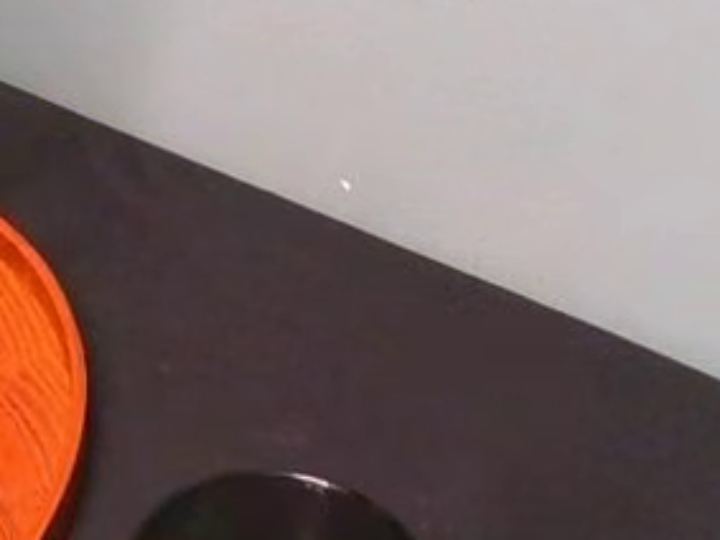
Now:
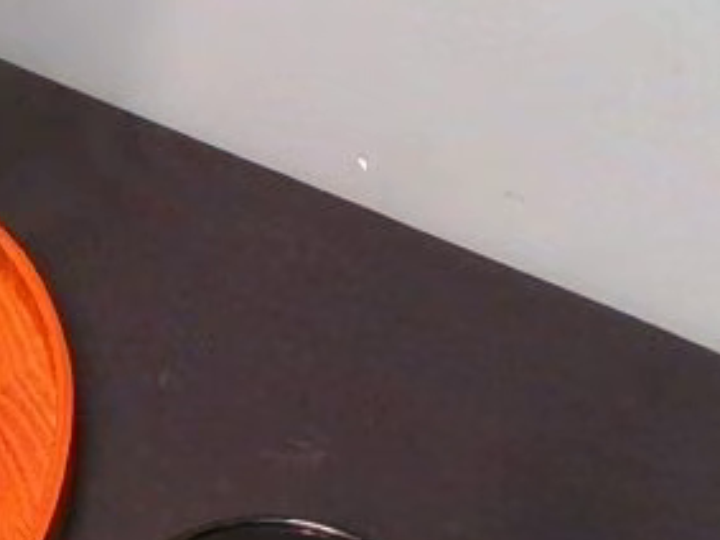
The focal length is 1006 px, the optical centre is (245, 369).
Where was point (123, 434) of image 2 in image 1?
[129, 415]
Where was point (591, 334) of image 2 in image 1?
[550, 337]
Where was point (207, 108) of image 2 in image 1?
[203, 132]
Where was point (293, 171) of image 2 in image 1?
[282, 191]
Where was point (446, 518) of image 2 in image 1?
[416, 490]
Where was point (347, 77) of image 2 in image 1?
[331, 105]
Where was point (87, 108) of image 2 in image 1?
[92, 131]
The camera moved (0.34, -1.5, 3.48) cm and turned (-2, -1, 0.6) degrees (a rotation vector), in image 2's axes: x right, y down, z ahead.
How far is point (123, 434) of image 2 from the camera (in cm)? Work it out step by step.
Same point in image 1: (129, 415)
Lens distortion: small
With the camera's turn undone = (129, 415) rotated by (2, 1, -0.6) degrees = (147, 381)
Disparity in y = 381 - 434 = -53 px
Pixels from centre = 381 - 369 = 12 px
Depth = (focal length × move down - pixels from centre × move ahead) / disparity = (1006 × (-1.5) - 12 × 3.48) / (-53) = (-1509 - 41.76) / (-53) = -1550.76 / (-53) = 29.3 cm
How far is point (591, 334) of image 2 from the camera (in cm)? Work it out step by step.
Same point in image 1: (550, 337)
Lens distortion: small
With the camera's turn undone = (550, 337) rotated by (2, 1, -0.6) degrees = (569, 298)
Disparity in y = 298 - 334 = -36 px
Pixels from centre = 298 - 369 = -71 px
Depth = (focal length × move down - pixels from centre × move ahead) / disparity = (1006 × (-1.5) - (-71) × 3.48) / (-36) = (-1509 - (-247.08)) / (-36) = -1261.92 / (-36) = 35.1 cm
